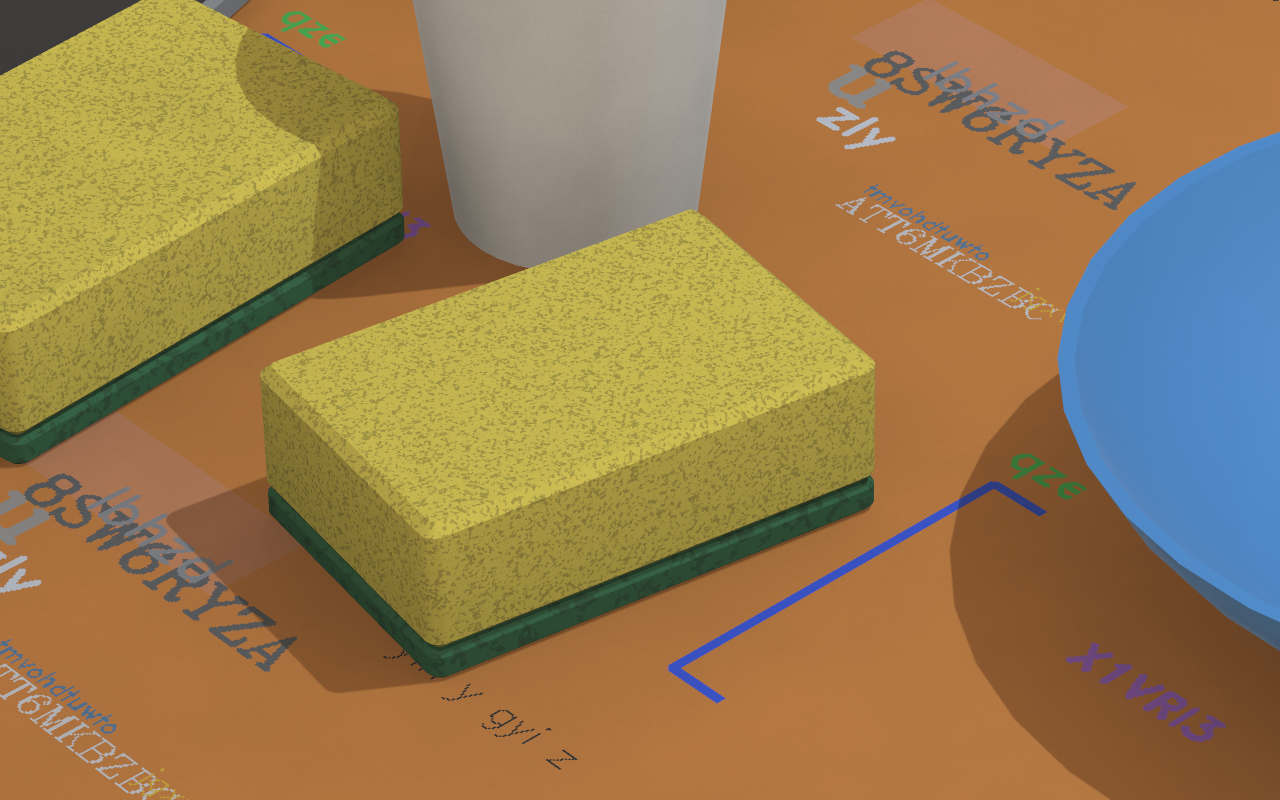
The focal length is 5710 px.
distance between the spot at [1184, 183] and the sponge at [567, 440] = 5 inches.
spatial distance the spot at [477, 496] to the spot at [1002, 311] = 6 inches.
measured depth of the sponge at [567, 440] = 39 inches.
